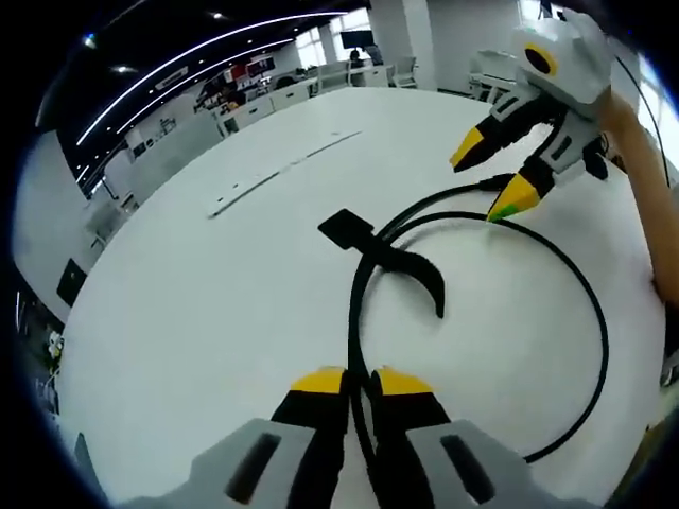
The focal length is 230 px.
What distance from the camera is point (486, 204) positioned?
188 mm

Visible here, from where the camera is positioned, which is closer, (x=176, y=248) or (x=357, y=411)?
(x=357, y=411)

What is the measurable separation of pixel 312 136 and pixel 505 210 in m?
0.368

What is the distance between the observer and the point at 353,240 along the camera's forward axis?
0.187 metres

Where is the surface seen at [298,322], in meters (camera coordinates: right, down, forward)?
(-0.040, 0.043, 0.150)

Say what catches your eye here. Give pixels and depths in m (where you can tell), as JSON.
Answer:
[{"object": "white desk", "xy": [212, 319], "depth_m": 0.164}, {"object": "charging cable", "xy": [582, 283]}]

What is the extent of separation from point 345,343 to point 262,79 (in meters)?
5.494

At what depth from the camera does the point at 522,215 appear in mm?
171

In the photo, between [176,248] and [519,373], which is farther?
[176,248]

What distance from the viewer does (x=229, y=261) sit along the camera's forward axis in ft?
0.672

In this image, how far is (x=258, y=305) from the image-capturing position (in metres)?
0.165

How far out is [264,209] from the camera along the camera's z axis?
0.248 m

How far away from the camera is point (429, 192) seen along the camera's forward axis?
21.1 centimetres

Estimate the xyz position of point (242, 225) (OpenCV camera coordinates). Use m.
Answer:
(-0.133, -0.043, 0.238)

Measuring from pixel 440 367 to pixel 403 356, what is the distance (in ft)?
0.078

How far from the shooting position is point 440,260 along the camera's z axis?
16.0cm

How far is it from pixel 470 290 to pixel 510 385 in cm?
7.3
